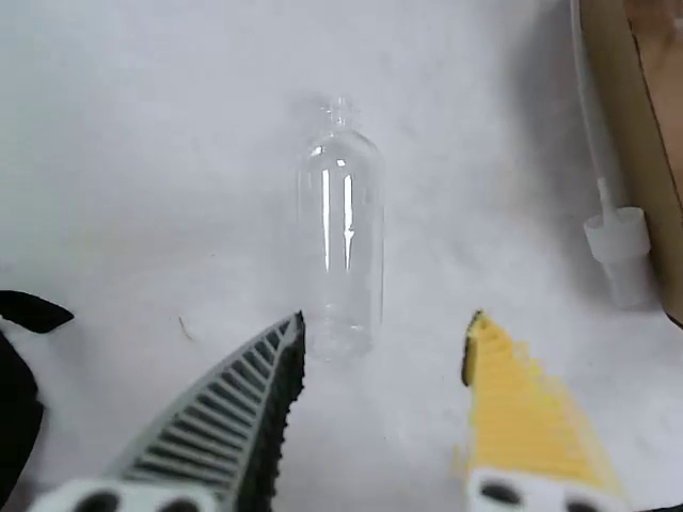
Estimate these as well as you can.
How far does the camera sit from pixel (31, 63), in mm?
249 mm.

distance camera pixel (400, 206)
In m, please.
0.227 m.

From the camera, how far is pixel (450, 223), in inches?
8.9 in.

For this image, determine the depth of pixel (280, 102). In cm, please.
22.9 cm.

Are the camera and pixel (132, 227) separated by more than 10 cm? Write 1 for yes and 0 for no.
1

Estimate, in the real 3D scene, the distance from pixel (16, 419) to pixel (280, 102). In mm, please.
231 mm.

